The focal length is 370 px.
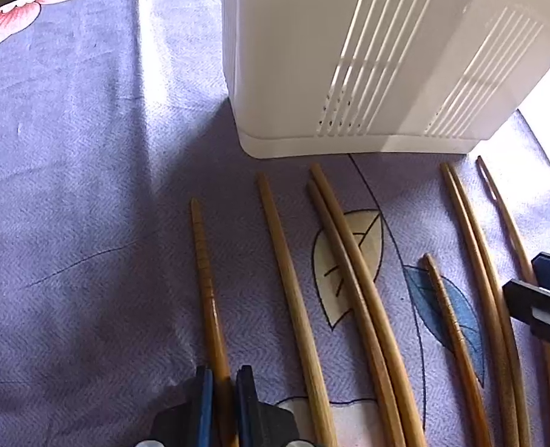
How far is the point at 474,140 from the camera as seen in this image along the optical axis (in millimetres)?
175

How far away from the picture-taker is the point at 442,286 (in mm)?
147

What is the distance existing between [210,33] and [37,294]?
175 mm

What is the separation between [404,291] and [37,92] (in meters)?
0.214

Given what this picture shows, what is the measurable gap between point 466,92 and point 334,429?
14.2 centimetres

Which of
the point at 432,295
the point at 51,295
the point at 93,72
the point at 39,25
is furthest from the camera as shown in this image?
the point at 39,25

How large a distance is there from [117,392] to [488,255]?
17.1 cm

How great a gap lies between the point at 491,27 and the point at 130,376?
18.0 cm

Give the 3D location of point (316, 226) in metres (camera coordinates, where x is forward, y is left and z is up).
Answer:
(0.154, -0.017, -0.001)

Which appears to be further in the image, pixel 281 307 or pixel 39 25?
pixel 39 25

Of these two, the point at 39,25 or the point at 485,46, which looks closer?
the point at 485,46

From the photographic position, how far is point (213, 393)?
0.380 feet

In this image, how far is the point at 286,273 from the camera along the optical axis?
0.139 m

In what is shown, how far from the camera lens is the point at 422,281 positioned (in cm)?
15.0

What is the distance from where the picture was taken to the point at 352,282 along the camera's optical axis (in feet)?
0.464

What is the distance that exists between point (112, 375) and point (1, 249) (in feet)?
0.252

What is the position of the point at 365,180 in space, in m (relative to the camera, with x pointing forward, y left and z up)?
(0.169, -0.042, 0.021)

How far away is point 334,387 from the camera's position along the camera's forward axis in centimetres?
12.6

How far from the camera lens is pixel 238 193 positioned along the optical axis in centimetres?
15.5

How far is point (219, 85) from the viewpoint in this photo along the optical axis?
0.604 ft

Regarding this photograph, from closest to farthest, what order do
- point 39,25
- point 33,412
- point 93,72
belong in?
point 33,412, point 93,72, point 39,25

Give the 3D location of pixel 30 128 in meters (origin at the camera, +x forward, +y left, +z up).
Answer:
(0.161, 0.124, 0.056)
